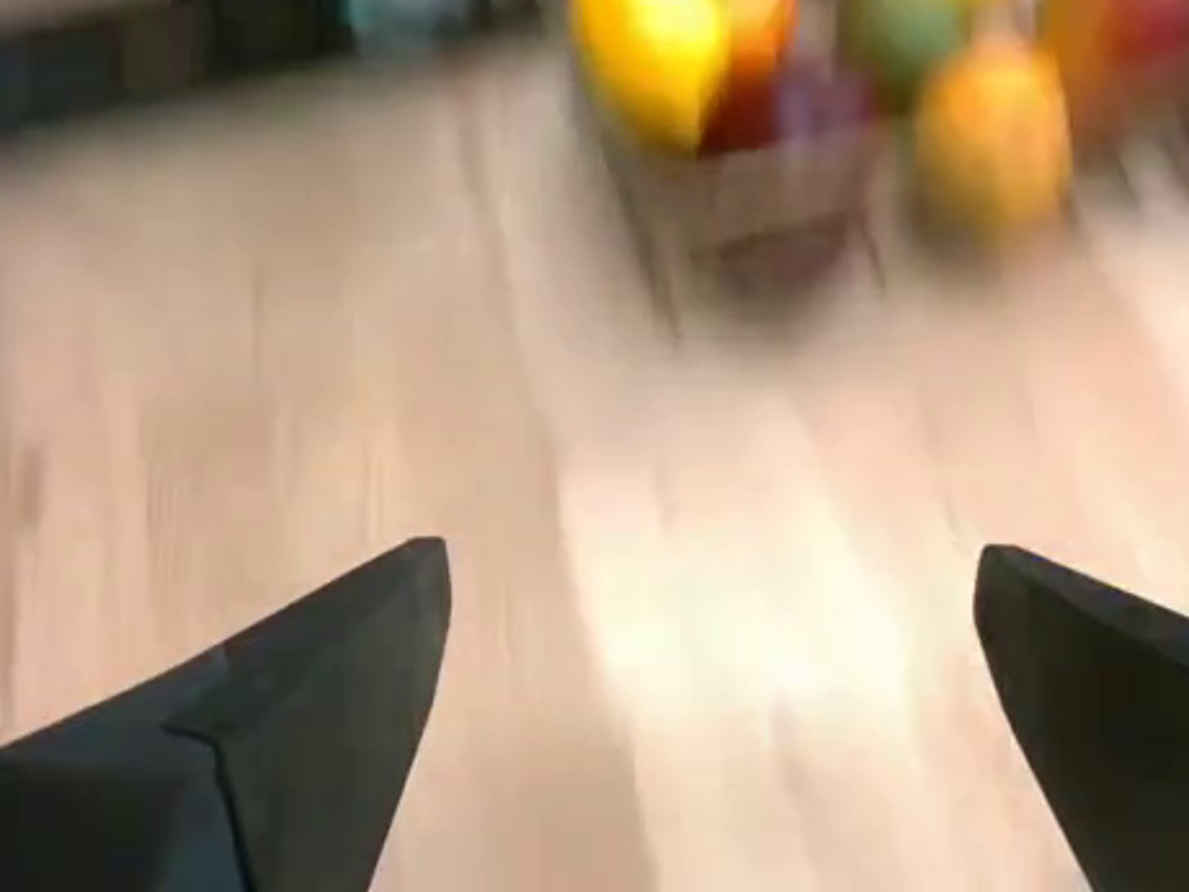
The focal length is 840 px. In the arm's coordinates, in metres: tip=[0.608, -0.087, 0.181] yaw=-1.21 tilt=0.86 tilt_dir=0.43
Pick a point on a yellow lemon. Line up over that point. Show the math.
Yellow lemon: pixel (648, 6)
Going straight down, the gripper lands at: (720, 753)
Gap right in the picture ≈ -0.017 m
Gap up in the picture ≈ 0.238 m
Picture right, in the arm's axes = (cos(yaw), sin(yaw)) = (cos(-1.21), sin(-1.21)) = (0.353, -0.936)
Picture up, in the arm's axes = (-sin(yaw), cos(yaw)) = (0.936, 0.353)
Move = gap right · picture right + gap up · picture up = -0.017 · (0.353, -0.936) + 0.238 · (0.936, 0.353) = (0.217, 0.100) m
Goal = tip + move = (0.608, -0.087) + (0.217, 0.100) = (0.825, 0.013) m
Distance to move = √(0.217² + 0.100²) = 0.239 m
Lined up already (within 0.02 m)? 0.239 ≥ 0.02, so no
